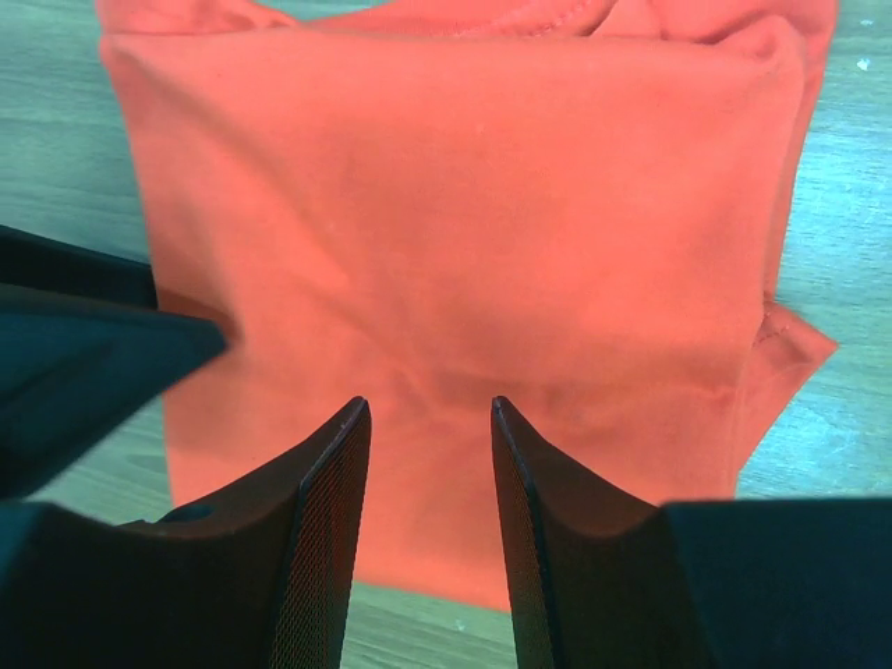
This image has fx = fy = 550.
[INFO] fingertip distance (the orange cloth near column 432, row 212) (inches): 2.3
